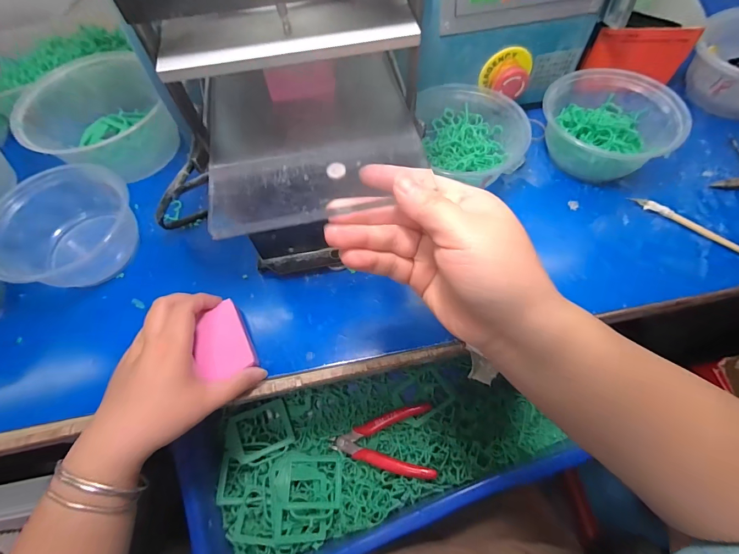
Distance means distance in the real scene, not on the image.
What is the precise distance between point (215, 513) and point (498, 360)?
34.8cm

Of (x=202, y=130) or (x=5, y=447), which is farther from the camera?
(x=5, y=447)

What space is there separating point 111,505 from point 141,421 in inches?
2.19

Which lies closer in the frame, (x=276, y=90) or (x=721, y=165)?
(x=276, y=90)

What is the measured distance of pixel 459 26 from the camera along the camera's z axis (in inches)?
14.09

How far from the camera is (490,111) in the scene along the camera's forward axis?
407 mm

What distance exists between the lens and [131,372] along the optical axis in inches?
10.91

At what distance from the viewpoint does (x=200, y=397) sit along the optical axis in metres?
0.280

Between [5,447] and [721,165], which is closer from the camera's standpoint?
[5,447]

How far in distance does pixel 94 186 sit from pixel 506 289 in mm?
436

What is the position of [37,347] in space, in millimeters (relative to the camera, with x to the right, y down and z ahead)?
(-344, 73, 379)

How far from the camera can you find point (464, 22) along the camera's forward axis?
1.165ft

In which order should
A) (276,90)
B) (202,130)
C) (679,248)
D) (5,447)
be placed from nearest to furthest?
1. (202,130)
2. (276,90)
3. (5,447)
4. (679,248)

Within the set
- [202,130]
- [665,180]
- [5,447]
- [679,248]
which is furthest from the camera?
[665,180]

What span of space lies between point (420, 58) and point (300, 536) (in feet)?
1.672

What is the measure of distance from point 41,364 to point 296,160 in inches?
14.75

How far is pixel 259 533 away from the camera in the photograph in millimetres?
381

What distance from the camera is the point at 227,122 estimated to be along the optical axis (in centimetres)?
25.5

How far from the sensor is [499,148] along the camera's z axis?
0.406 m

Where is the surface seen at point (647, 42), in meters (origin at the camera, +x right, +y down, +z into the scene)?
(0.320, -0.271, 0.421)

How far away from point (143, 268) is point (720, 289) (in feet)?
1.860

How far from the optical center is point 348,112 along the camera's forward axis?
10.00 inches

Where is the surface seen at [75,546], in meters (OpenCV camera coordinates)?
(-0.199, 0.182, 0.247)
